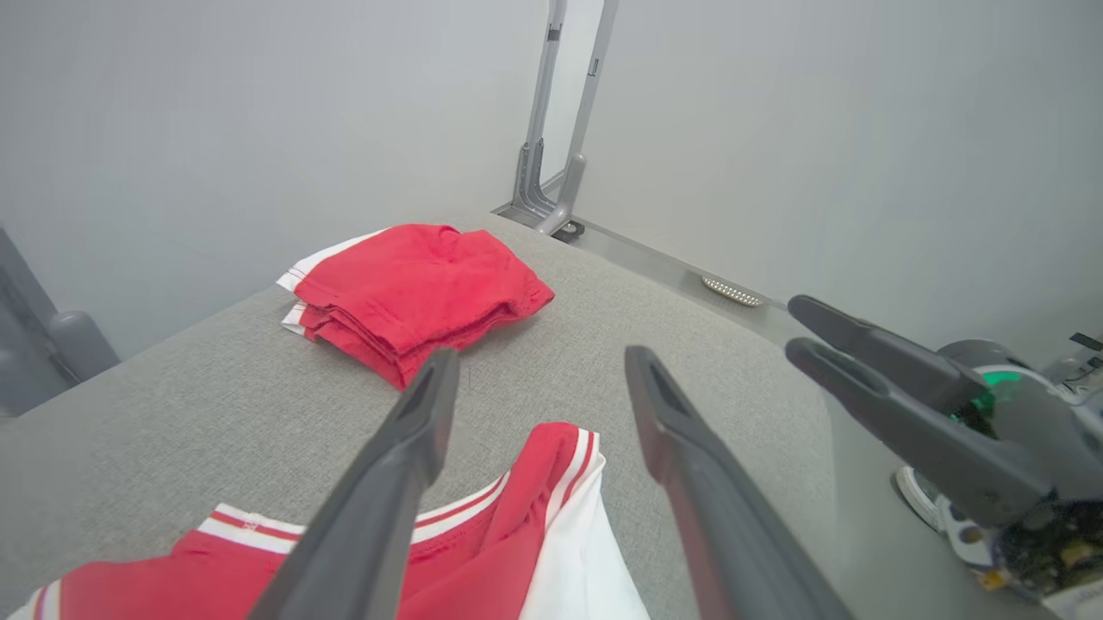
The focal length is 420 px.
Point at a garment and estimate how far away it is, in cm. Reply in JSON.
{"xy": [408, 291], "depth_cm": 30.3}
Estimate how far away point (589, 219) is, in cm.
120.6
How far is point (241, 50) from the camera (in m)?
0.49
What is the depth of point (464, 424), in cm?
28.5
